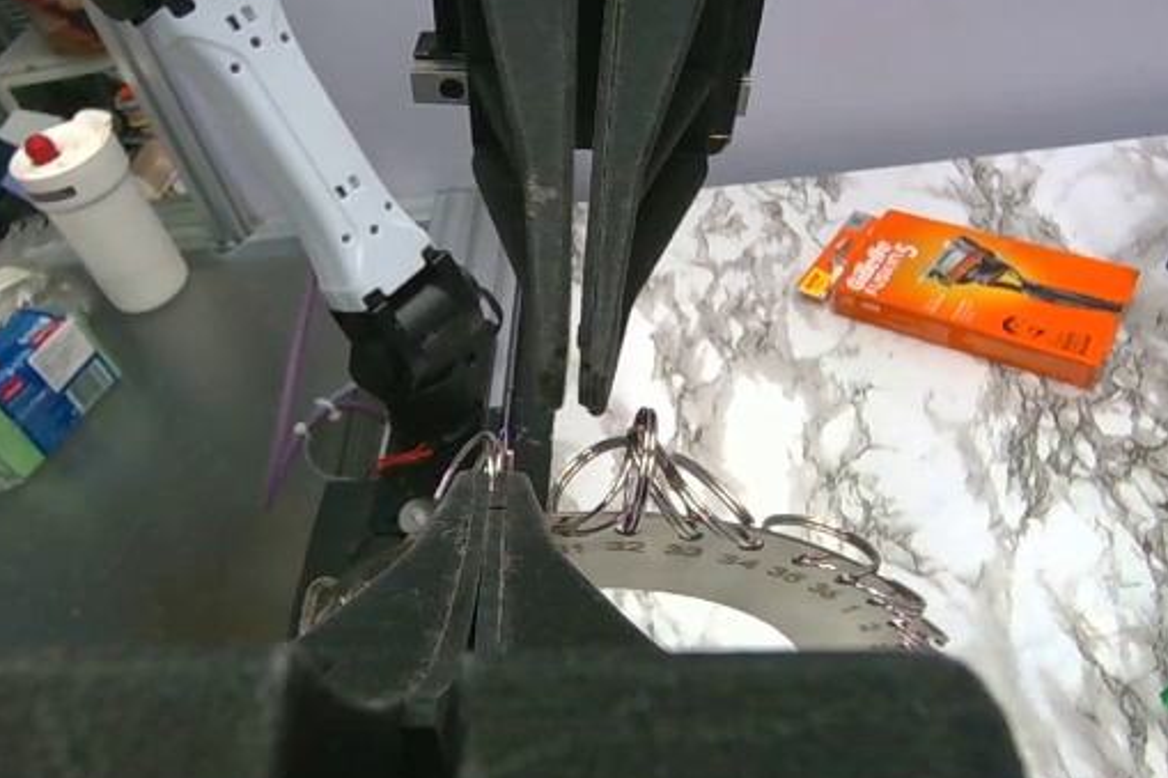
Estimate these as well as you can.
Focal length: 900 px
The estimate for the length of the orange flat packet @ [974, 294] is 20.4 cm.
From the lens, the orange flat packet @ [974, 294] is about 62.4 cm away.
